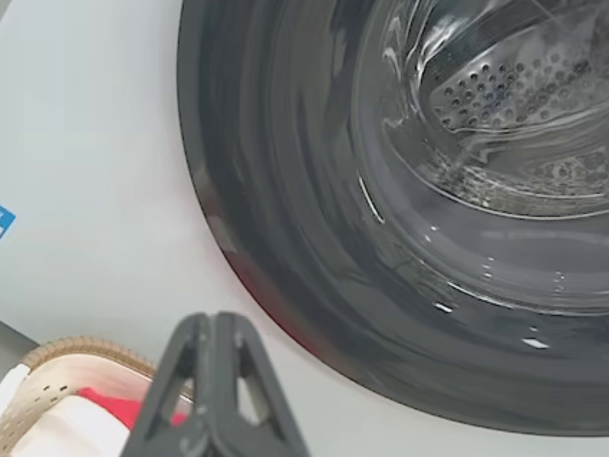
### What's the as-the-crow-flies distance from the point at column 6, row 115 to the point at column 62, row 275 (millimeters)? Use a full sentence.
The segment joining the point at column 6, row 115 and the point at column 62, row 275 has a length of 136 mm.

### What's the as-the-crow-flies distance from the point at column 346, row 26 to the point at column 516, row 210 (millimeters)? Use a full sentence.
The segment joining the point at column 346, row 26 and the point at column 516, row 210 has a length of 191 mm.

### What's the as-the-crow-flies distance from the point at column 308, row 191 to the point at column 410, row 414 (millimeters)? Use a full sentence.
The segment joining the point at column 308, row 191 and the point at column 410, row 414 has a length of 244 mm.

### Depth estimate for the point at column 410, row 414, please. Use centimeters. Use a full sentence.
The camera is separated from the point at column 410, row 414 by 59.5 cm.

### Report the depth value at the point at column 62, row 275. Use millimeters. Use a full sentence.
The point at column 62, row 275 sits 538 mm from the camera.

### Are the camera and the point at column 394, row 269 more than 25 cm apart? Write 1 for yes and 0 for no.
1

